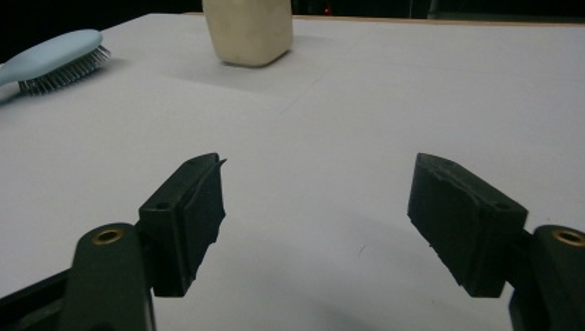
How far back from the lens is the brush located at [55, 58] (centimetres)? Just the number. -> 34.5
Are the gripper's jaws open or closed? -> The gripper's jaws are open, with a gap between them.
Tell me which of the spot at [37, 170] and the spot at [465, 186] is more distant from the lens. -> spot at [37, 170]
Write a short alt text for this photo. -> A robot gripper's two dark jaws reach over a white table with a couple of objects near its far edge.
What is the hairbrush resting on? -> The white tabletop
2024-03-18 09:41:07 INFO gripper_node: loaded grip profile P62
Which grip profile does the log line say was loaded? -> The log line says grip profile P62 was loaded.
So which is further, the point located at [250, 31] or the spot at [238, 199]? -> point located at [250, 31]
Seen from the camera, which is farther off, the spot at [21, 151] or the spot at [46, 178]? -> spot at [21, 151]
